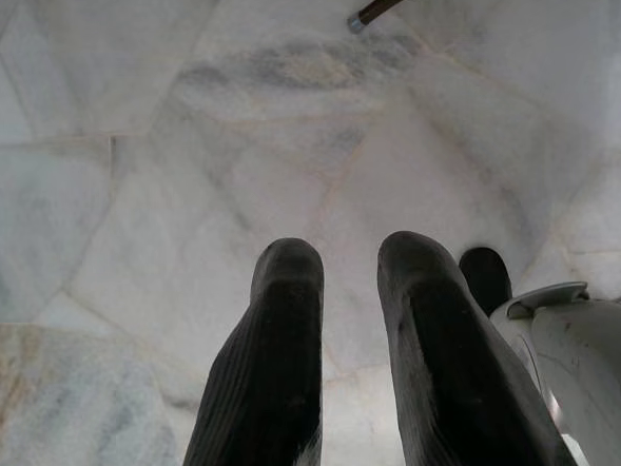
The estimated depth of the tiled floor seen at (x=140, y=142) from the camera is 73.6 centimeters.
The spot at (x=547, y=257) sits 61.7 centimeters from the camera.
The spot at (x=209, y=168) lies at roughly 71.1 centimeters from the camera.
Looking through the camera, the spot at (x=608, y=279) is about 60.4 centimeters away.
The camera sees the spot at (x=342, y=360) at a depth of 66.9 centimeters.
From the lens, the spot at (x=222, y=97) is about 70.9 centimeters away.
The spot at (x=69, y=288) and the tiled floor seen at (x=140, y=142) are 28.5 centimeters apart.
The spot at (x=55, y=447) appears at a camera distance of 76.4 centimeters.
